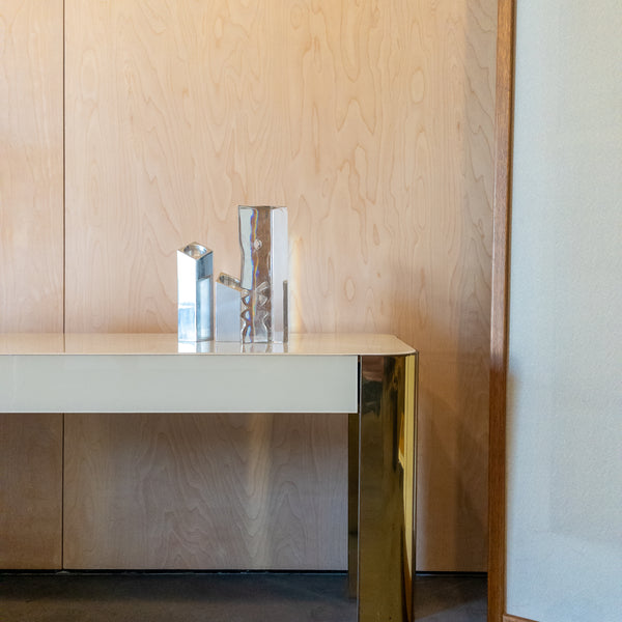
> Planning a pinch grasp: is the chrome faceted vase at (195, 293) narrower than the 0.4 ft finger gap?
Yes.
